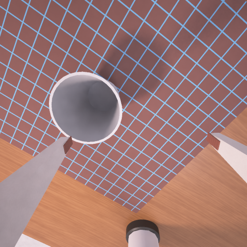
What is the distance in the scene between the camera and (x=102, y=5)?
21.8 cm

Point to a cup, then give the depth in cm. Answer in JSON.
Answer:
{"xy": [85, 108], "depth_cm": 24.8}

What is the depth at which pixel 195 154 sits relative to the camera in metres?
0.297

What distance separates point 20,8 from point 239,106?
409mm

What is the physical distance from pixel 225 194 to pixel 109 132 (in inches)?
13.24

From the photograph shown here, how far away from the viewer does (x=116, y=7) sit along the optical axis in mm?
218

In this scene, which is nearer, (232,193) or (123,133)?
(123,133)

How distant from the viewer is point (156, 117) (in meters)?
0.275

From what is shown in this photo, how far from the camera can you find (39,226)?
1.343 ft

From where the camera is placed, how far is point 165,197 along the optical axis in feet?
1.129

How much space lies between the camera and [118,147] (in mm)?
303

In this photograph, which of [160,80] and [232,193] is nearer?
[160,80]

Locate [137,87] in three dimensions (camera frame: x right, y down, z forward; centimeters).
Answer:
(2.5, -6.6, 25.7)

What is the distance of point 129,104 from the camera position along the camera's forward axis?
0.269 metres

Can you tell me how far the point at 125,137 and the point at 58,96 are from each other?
15.8 cm

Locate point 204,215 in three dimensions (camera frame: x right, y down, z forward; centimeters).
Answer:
(20.6, 23.5, 35.8)

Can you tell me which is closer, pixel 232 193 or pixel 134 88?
pixel 134 88

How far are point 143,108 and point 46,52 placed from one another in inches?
7.86
